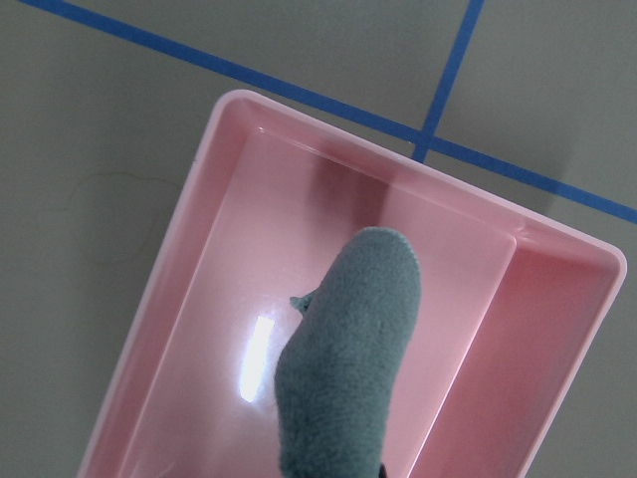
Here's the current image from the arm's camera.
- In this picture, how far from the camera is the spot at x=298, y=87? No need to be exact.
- 33 cm
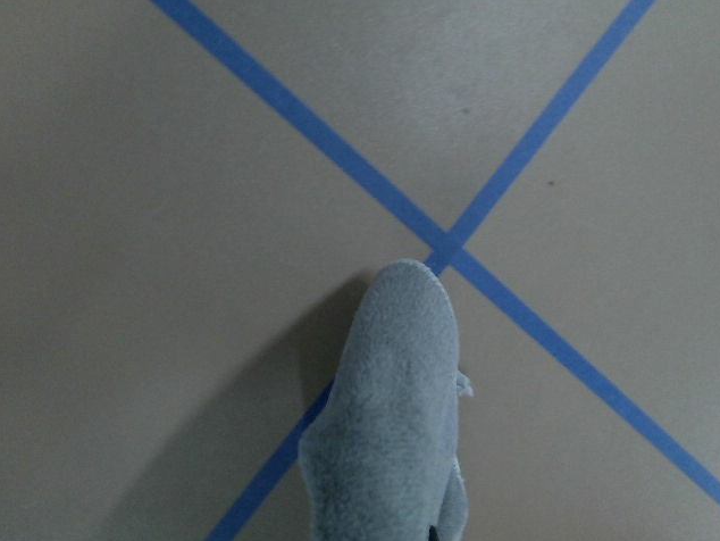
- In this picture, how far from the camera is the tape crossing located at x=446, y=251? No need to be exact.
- 23 cm
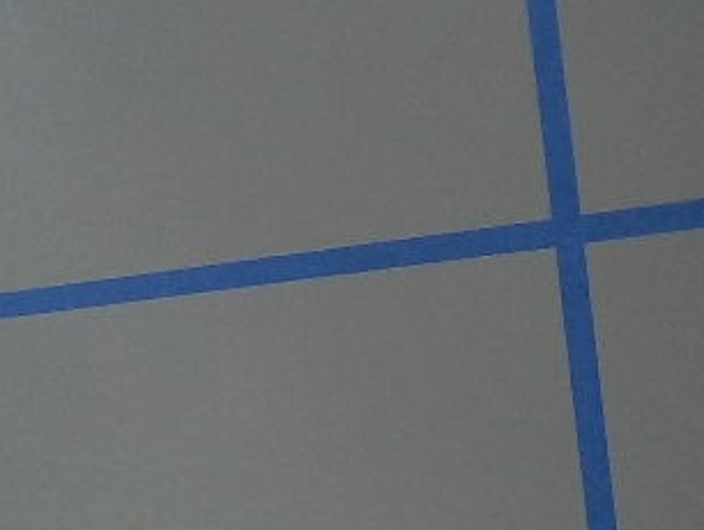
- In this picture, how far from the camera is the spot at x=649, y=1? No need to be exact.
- 39 cm
